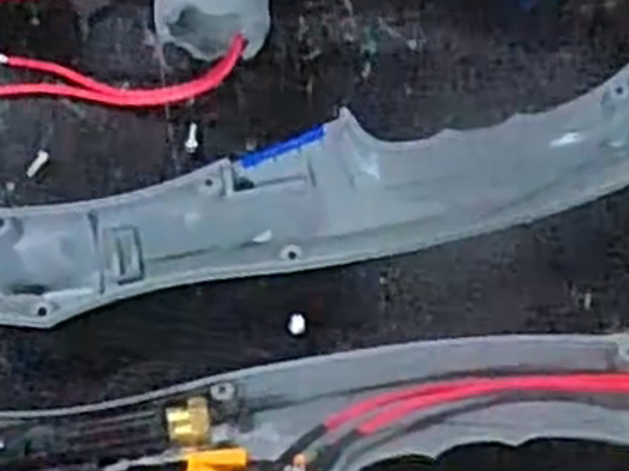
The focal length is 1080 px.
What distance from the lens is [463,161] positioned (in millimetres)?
346

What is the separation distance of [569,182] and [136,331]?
5.67 inches

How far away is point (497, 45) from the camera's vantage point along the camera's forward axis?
1.224 feet

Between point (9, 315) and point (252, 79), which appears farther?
point (252, 79)

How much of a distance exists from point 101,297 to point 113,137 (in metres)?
0.060

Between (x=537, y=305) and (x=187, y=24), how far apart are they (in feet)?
0.482

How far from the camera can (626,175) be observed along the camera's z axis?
343mm

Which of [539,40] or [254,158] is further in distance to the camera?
[539,40]

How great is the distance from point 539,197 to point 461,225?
1.03 inches

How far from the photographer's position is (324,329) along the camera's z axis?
33.4 centimetres

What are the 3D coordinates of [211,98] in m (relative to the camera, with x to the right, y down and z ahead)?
(-0.035, -0.046, 0.364)

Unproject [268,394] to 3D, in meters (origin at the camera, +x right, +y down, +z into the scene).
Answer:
(-0.014, 0.047, 0.319)

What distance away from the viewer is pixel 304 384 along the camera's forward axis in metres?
0.321

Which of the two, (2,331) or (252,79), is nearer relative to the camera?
(2,331)

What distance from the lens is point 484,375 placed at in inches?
12.71

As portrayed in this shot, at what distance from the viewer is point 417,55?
37.0 centimetres

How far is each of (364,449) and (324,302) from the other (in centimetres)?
5.2

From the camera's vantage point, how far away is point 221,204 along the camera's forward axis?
1.103 ft

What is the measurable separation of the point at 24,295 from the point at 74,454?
5.9 centimetres

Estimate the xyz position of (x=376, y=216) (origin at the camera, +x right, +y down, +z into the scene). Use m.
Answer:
(0.020, -0.006, 0.343)

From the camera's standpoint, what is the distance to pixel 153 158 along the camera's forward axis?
0.354 metres
